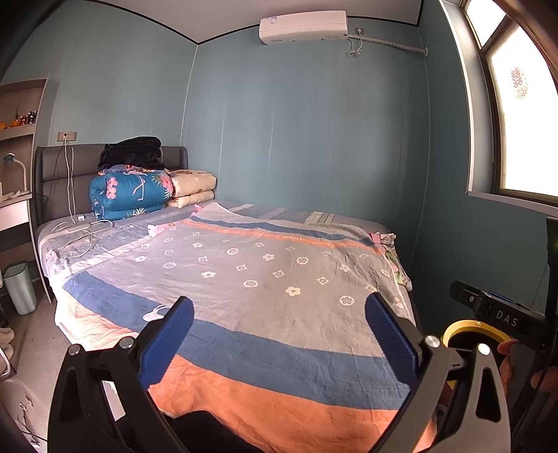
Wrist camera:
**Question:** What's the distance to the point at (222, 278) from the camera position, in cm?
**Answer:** 66.2 centimeters

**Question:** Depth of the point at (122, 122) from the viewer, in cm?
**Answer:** 153.3 centimeters

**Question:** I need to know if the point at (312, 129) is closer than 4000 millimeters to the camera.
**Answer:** Yes

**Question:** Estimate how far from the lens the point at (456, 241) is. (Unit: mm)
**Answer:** 858 millimeters

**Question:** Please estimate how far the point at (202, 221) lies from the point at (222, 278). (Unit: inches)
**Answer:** 23.1 inches

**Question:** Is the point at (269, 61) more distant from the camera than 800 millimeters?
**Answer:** Yes

